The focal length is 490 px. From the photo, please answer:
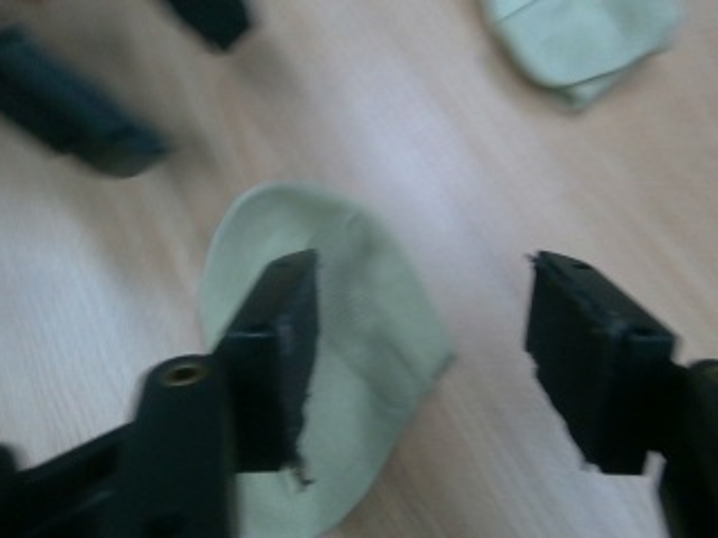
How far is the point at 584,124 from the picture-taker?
21.1 centimetres

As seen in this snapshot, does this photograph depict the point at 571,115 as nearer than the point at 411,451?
No

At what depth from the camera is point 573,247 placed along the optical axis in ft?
0.632

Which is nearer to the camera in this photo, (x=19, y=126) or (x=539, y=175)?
(x=19, y=126)

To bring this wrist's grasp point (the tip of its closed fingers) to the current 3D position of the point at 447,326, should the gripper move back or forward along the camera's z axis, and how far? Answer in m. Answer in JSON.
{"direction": "forward", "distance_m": 0.066}

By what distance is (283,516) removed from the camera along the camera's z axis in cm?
15.2

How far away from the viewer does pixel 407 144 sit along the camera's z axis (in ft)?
0.653

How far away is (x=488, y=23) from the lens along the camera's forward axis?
22.4cm

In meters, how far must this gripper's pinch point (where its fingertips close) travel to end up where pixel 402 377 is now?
0.067

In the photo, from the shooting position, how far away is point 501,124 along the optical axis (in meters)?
0.207

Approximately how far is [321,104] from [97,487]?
0.168m

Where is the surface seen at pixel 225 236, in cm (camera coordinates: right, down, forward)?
(-4.8, -1.2, 18.0)

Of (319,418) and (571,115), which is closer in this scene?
(319,418)

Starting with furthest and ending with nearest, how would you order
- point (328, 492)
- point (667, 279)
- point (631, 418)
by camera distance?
point (667, 279) > point (328, 492) > point (631, 418)

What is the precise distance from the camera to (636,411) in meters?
0.072

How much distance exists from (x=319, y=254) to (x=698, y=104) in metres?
0.194

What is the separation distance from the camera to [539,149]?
0.673ft

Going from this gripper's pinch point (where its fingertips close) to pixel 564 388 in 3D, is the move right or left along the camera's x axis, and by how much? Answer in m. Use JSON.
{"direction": "right", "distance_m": 0.024}

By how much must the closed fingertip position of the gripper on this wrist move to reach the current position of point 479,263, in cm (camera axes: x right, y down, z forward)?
(3.3, -0.9, 7.4)

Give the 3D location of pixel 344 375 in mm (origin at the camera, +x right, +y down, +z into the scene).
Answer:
(-5, 37, 169)

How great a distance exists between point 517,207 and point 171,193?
134mm

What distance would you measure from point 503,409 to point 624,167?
0.392 ft

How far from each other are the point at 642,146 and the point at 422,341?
136mm

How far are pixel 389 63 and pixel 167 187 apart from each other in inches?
4.18

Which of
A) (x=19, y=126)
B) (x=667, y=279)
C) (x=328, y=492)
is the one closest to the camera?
(x=19, y=126)

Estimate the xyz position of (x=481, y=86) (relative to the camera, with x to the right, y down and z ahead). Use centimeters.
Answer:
(5.4, -8.0, 21.2)

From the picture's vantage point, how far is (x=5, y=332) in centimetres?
16.2
